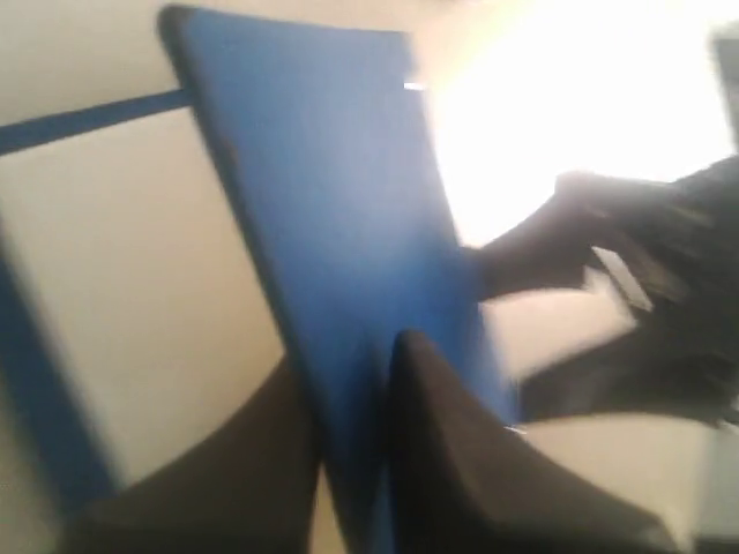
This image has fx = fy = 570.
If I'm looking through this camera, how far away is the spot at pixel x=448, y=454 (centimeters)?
approx. 7.3 centimeters
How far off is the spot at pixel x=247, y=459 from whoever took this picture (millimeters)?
approx. 69 millimeters
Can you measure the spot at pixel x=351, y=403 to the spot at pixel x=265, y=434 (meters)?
approx. 0.021 meters
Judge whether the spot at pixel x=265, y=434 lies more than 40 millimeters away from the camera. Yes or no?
yes
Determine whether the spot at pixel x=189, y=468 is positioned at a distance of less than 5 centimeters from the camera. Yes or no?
no
